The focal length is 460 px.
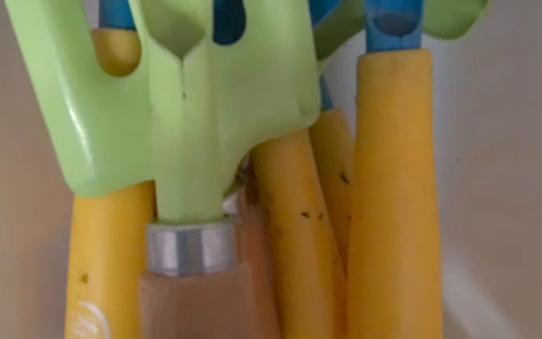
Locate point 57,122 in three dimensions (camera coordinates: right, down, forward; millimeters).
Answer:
(-51, -10, 100)

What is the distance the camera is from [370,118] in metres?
0.121

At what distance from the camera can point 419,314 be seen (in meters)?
0.124

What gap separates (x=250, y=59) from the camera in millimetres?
113

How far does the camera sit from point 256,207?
138mm

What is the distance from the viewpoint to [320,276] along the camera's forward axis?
13.5cm

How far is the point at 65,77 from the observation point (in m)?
0.098

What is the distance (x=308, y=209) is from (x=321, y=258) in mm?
14

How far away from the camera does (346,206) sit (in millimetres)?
154

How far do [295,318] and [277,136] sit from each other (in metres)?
0.051

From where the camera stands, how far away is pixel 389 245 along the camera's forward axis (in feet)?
0.400

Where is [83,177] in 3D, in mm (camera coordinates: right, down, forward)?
(-46, 2, 105)

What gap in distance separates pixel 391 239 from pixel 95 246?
7.7 centimetres

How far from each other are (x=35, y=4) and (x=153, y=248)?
0.200ft

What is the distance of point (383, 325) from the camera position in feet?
0.407

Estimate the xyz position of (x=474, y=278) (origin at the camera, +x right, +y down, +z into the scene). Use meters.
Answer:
(0.070, 0.036, 0.178)
